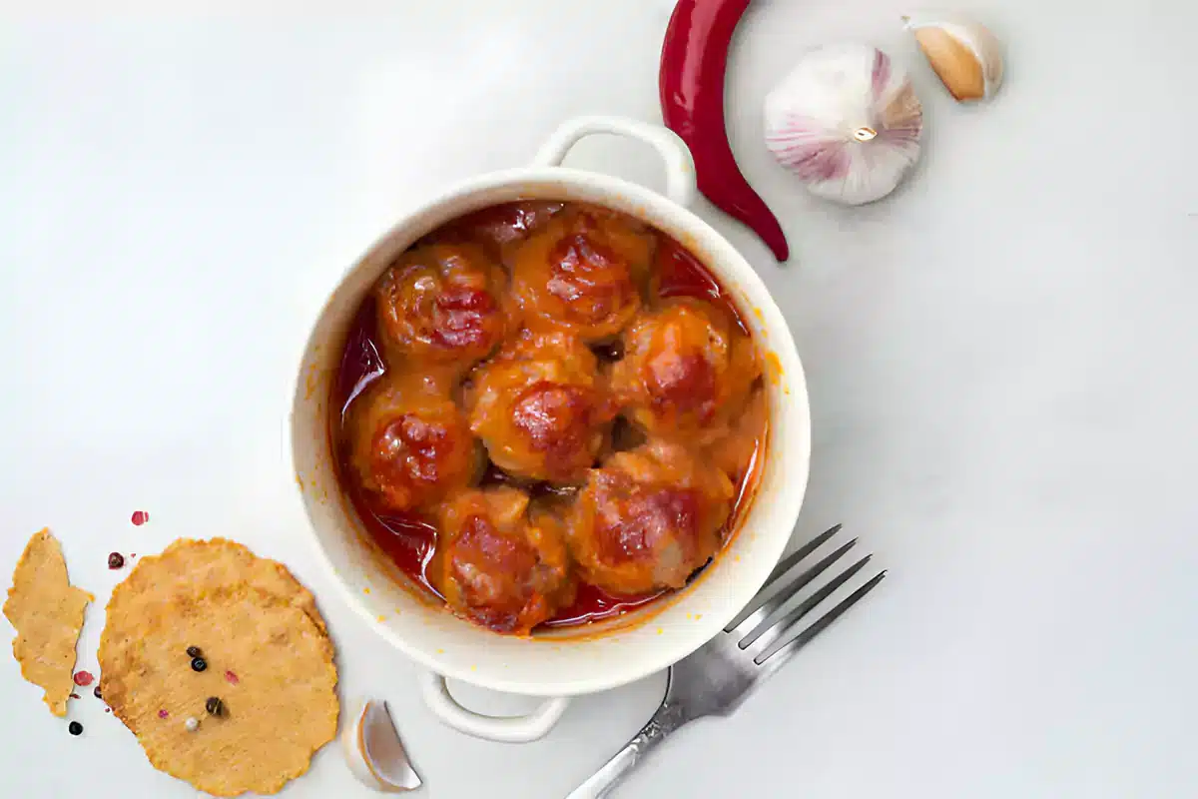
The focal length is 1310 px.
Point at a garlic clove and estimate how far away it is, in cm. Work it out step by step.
Position in the image: (376, 750)
Edges: (355, 706), (397, 792)
Span in pixels = √((397 − 355)² + (792 − 706)²) = 96 px
Real span ≈ 3.5 cm
Distance from the camera = focal length × real span ÷ span in pixels = 1310 × 3.5 ÷ 96 = 47.8 cm
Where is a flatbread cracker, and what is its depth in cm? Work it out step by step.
Position in the image: (206, 576)
Edges: (125, 578), (313, 598)
Span in pixels = √((313 − 125)² + (598 − 578)²) = 189 px
Real span ≈ 6.9 cm
Distance from the camera = focal length × real span ÷ span in pixels = 1310 × 6.9 ÷ 189 = 47.8 cm
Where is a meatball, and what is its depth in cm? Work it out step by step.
Position in the image: (648, 518)
Edges: (577, 566), (720, 470)
Span in pixels = √((720 − 577)² + (566 − 470)²) = 172 px
Real span ≈ 5.3 cm
Distance from the camera = focal length × real span ÷ span in pixels = 1310 × 5.3 ÷ 172 = 40.4 cm
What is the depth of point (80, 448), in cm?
48.5
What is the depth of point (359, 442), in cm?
41.2
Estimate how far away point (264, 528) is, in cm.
47.4
